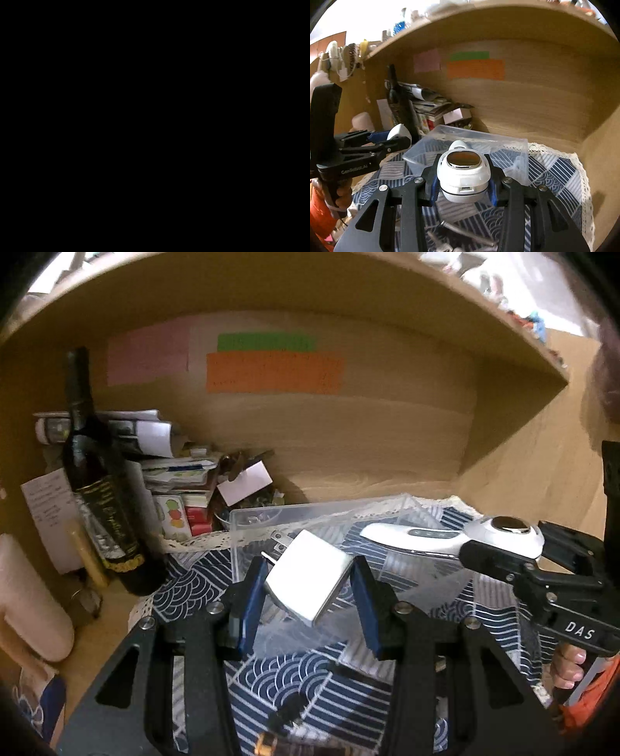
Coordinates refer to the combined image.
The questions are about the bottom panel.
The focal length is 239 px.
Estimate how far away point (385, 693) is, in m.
0.162
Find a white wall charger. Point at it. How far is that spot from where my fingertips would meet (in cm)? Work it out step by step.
Where the fingertips would meet: at (309, 564), depth ≈ 13.1 cm
White wall charger: at (306, 582), depth ≈ 9.9 cm
Ahead = object depth - fingertip depth = 9.9 - 13.1 = -3.2 cm
Right of the fingertips ≈ -0.1 cm
Down from the fingertips ≈ -0.1 cm
Straight-line distance = sqrt(ahead^2 + right^2 + down^2) = sqrt((-3.2)^2 + (-0.1)^2 + (-0.1)^2) = 3.2 cm
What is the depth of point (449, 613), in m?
0.239
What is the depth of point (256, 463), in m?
0.311
